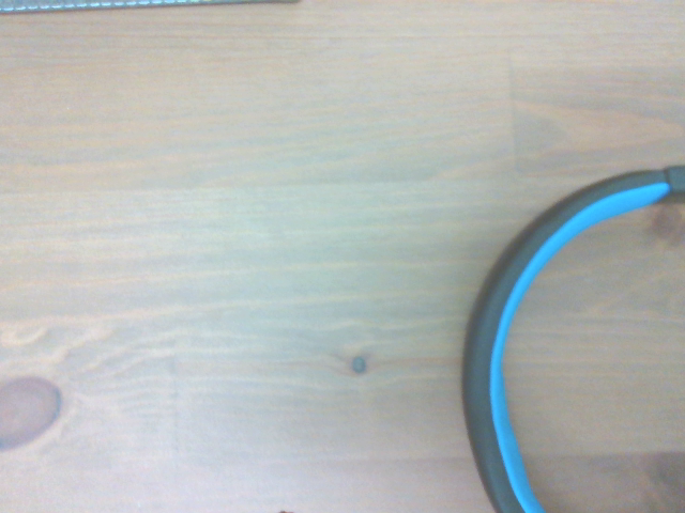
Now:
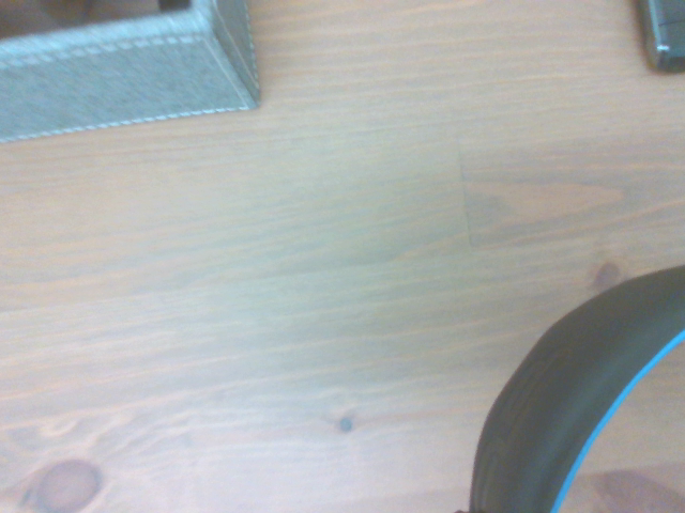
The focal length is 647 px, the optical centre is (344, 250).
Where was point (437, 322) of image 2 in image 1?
[474, 254]
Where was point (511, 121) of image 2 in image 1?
[571, 42]
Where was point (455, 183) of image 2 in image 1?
[506, 102]
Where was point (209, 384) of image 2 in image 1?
[206, 301]
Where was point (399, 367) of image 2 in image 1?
[427, 301]
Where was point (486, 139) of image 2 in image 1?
[543, 59]
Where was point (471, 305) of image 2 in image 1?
[514, 238]
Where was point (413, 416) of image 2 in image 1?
[438, 360]
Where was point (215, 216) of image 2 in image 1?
[235, 112]
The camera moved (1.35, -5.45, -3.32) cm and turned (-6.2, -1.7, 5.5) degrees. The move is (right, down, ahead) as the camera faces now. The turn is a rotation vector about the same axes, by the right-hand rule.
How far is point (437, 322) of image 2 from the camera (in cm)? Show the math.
In image 1: (474, 254)
Lens distortion: small
Corrected for the turn = (474, 254) rotated by (6.2, 1.7, -5.5) degrees = (491, 170)
Shift in y = 170 - 322 = -152 px
Pixels from centre = 170 - 250 = -80 px
Depth = (focal length * move down - pixels from centre * move ahead) / shift = (647 * (-5.45) - (-80) * (-3.32)) / (-152) = (-3526.15 - 265.6) / (-152) = -3791.75 / (-152) = 24.9 cm
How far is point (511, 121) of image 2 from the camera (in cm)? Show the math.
In image 1: (571, 42)
Lens distortion: small
Corrected for the turn = (571, 42) rotated by (6.2, 1.7, -5.5) degrees = (578, -64)
Shift in y = -64 - 121 = -185 px
Pixels from centre = -64 - 250 = -314 px
Depth = (focal length * move down - pixels from centre * move ahead) / shift = (647 * (-5.45) - (-314) * (-3.32)) / (-185) = (-3526.15 - 1042.48) / (-185) = -4568.63 / (-185) = 24.7 cm
